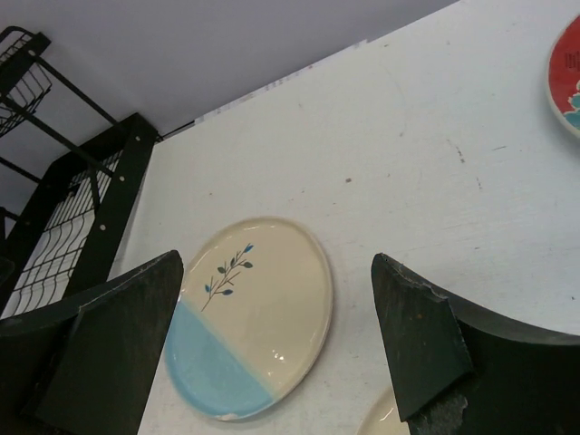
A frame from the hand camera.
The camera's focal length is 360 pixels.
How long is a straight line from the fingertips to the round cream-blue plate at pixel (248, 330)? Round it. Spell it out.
twenty-two centimetres

